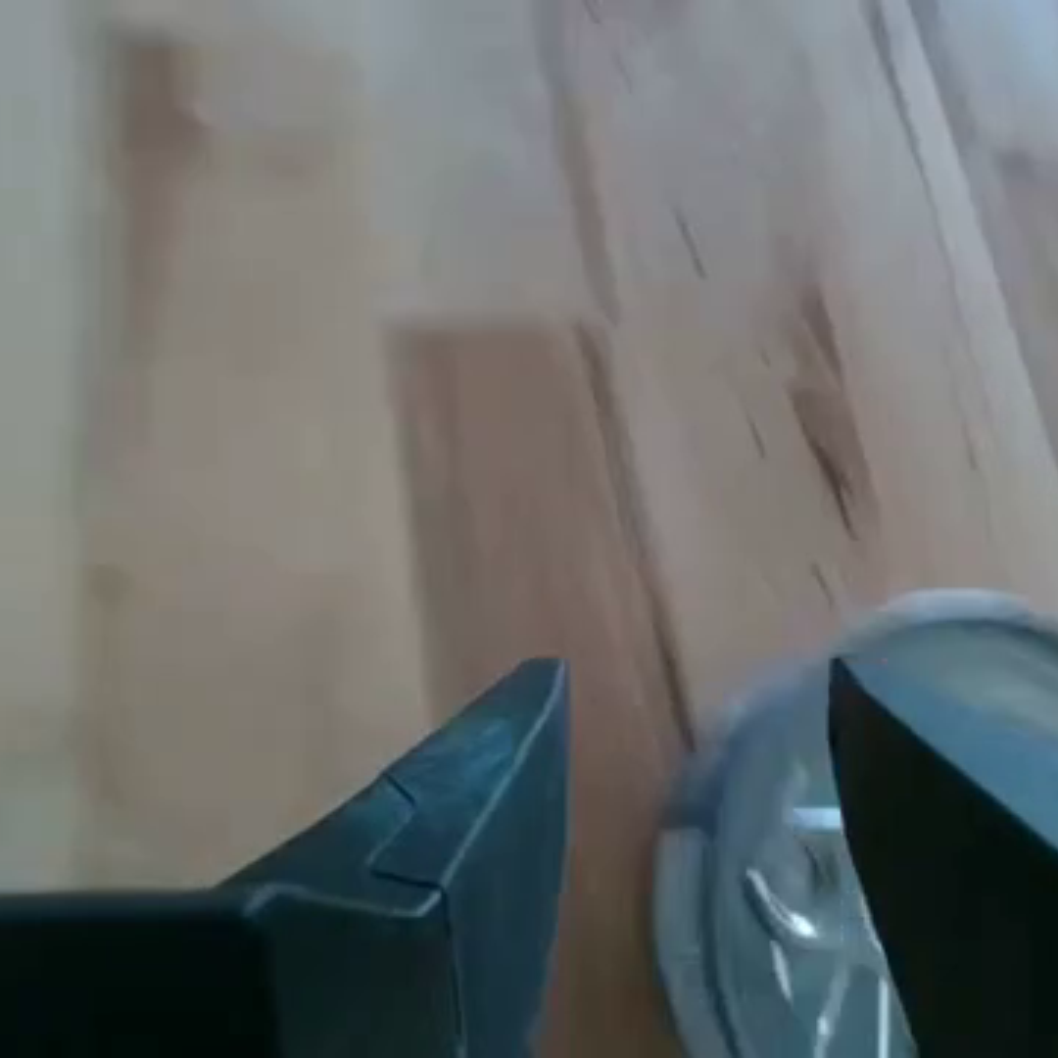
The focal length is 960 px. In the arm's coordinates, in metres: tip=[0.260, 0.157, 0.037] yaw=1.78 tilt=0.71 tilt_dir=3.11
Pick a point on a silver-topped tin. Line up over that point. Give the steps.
Silver-topped tin: at (777, 833)
Where the gripper would land: (623, 743)
Gap right in the picture ~ 0.026 m
Gap up in the picture ~ -0.014 m
Picture right, in the arm's axes = (cos(yaw), sin(yaw)) = (cos(1.78), sin(1.78)) = (-0.208, 0.978)
Picture up, in the arm's axes = (-sin(yaw), cos(yaw)) = (-0.978, -0.208)
Move = gap right * picture right + gap up * picture up = 0.026 * (-0.208, 0.978) + (-0.014) * (-0.978, -0.208) = (0.008, 0.028) m
Goal = tip + move = (0.260, 0.157) + (0.008, 0.028) = (0.268, 0.185) m
Distance to move = sqrt(0.008**2 + 0.028**2) = 0.029 m
Lined up already (within 0.02 m)? 0.029 >= 0.02, so no
